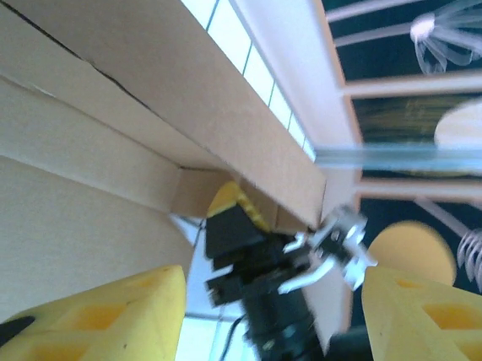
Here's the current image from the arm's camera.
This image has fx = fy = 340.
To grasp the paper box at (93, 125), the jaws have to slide left.
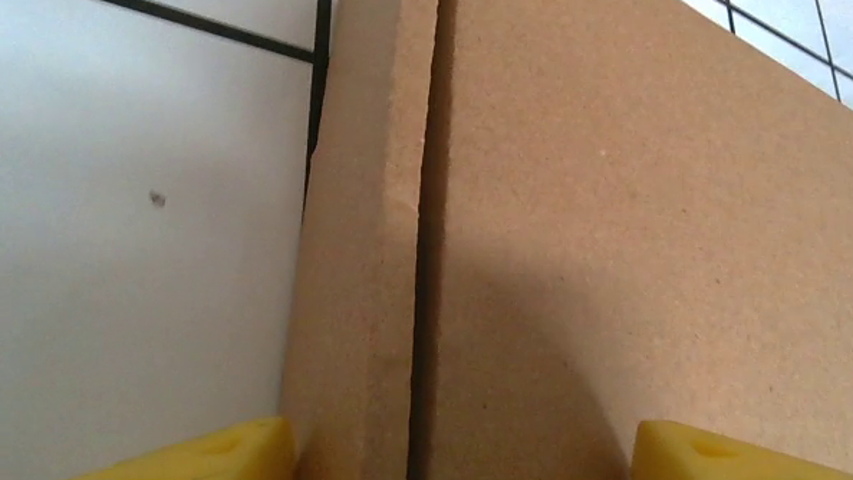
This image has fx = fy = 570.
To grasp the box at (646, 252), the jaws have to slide right.
